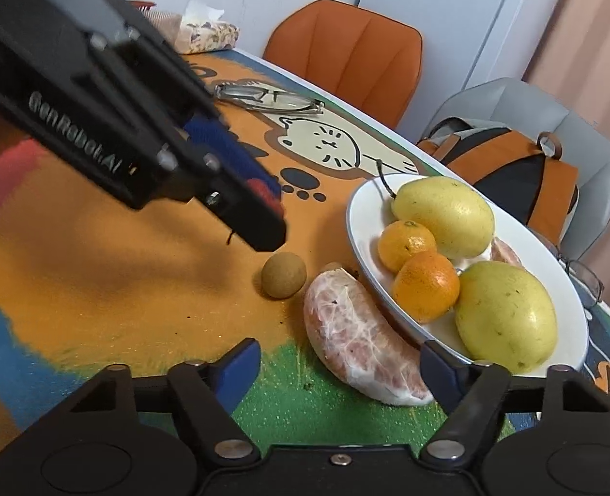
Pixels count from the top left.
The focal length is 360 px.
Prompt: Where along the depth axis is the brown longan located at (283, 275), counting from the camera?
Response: approximately 0.200 meters

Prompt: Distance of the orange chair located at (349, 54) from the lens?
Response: approximately 1.004 meters

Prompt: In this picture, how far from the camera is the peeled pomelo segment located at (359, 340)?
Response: approximately 0.174 meters

